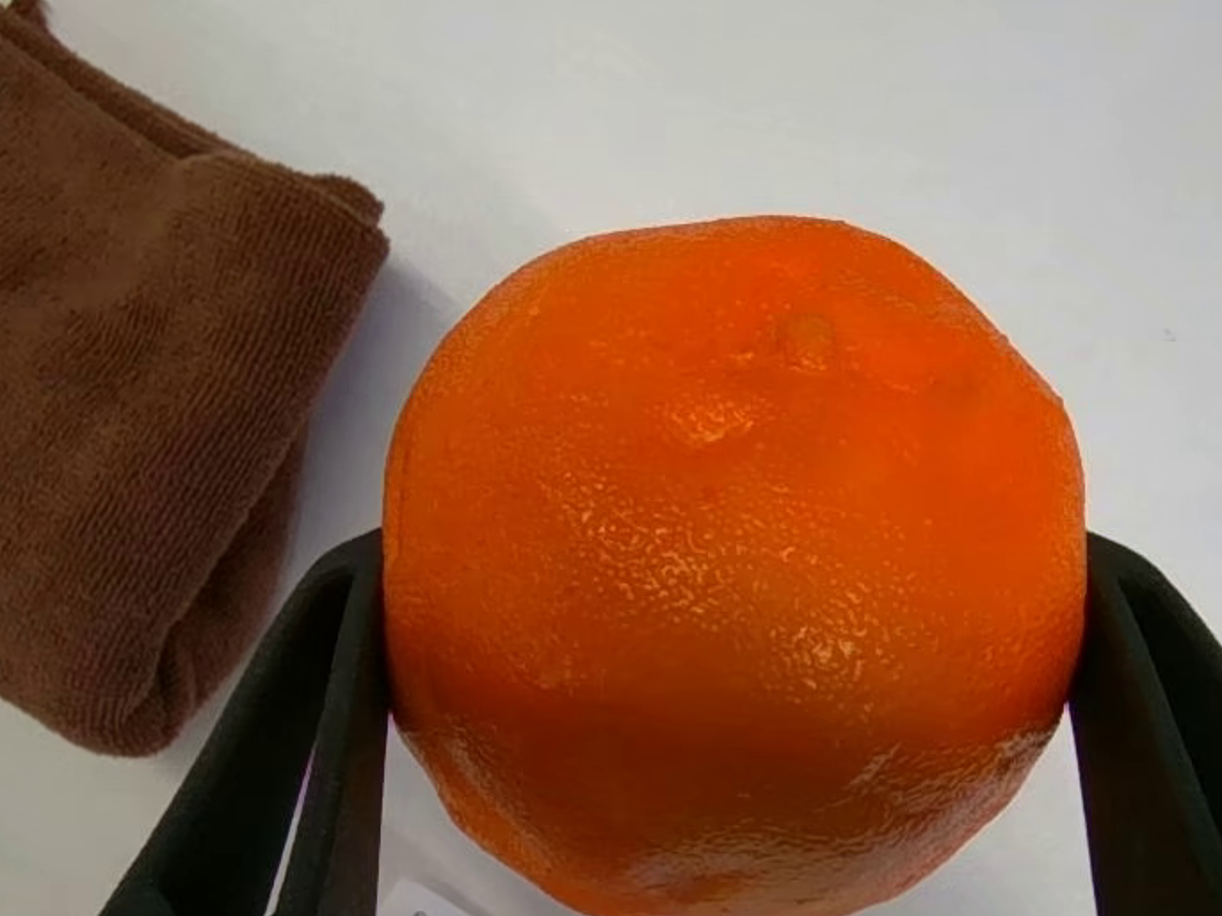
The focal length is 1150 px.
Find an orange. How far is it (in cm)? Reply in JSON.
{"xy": [730, 587], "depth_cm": 9.5}
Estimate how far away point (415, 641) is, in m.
0.11
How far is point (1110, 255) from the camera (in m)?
0.21
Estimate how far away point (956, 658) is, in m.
0.10
